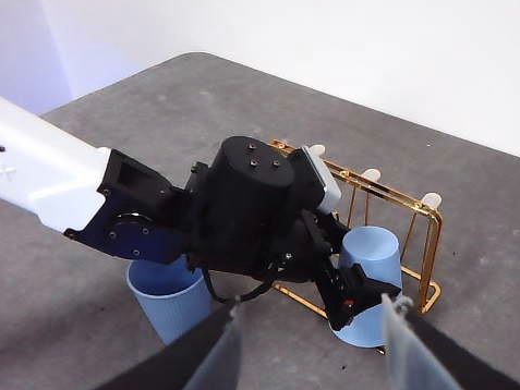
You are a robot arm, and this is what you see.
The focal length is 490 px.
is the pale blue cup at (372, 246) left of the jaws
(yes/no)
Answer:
No.
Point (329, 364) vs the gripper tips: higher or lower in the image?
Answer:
Lower.
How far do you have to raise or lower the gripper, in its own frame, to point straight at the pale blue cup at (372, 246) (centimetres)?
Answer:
12.4 centimetres down.
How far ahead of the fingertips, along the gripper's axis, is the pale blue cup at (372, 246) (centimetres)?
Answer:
30.7 centimetres.
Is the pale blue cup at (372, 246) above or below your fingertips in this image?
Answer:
Above.
